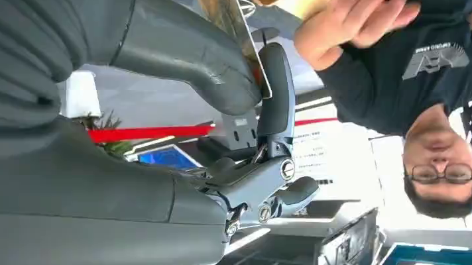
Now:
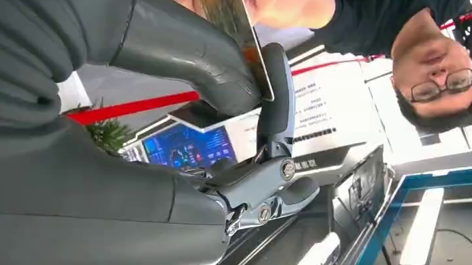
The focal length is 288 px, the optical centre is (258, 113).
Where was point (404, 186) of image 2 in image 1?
[393, 255]
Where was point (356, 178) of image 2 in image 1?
[346, 238]
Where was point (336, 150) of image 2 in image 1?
[330, 202]
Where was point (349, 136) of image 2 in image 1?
[344, 191]
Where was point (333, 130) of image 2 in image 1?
[329, 181]
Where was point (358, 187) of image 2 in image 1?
[347, 248]
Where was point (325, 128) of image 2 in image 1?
[322, 179]
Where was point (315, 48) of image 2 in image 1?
[323, 98]
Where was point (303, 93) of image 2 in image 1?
[306, 138]
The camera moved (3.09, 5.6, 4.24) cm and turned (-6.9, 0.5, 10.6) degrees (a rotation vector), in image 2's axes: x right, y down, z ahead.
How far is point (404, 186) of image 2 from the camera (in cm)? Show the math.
In image 1: (393, 255)
Lens distortion: small
Without the rotation = (393, 255) rotated by (6.9, -0.5, -10.6) degrees = (404, 189)
Parallax in y = 189 - 186 = 3 px, too small to triangulate
Estimated depth ~ 403.2 cm
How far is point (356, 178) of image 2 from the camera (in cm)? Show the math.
In image 1: (346, 238)
Lens distortion: small
Without the rotation = (346, 238) rotated by (6.9, -0.5, -10.6) degrees = (357, 182)
Parallax in y = 182 - 178 = 4 px, too small to triangulate
Estimated depth ~ 299.7 cm
